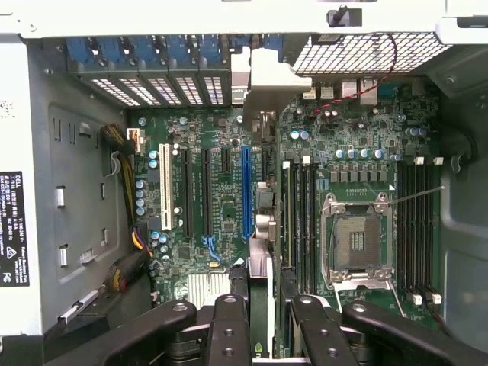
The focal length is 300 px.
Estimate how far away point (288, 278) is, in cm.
13.5
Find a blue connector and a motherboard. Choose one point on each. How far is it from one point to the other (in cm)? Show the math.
Blue connector: pixel (246, 150), depth ~ 30.1 cm
Motherboard: pixel (339, 167), depth ~ 31.0 cm
Difference across the image ~ 9.8 cm
Depth difference = 31.0 - 30.1 = 0.9 cm
Straight-line distance = sqrt(difference across the image**2 + depth difference**2) = sqrt(9.8**2 + 0.9**2) = 9.8 cm
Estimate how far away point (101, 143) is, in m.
0.25
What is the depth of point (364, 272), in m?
0.31
